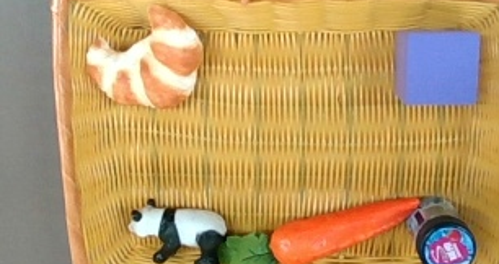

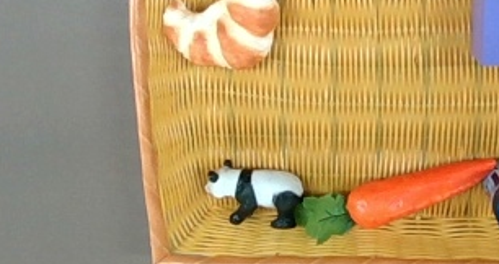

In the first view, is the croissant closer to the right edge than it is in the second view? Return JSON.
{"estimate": "no"}
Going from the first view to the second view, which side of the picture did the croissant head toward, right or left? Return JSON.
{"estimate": "right"}
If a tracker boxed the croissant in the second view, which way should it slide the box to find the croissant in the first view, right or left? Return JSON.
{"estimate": "left"}
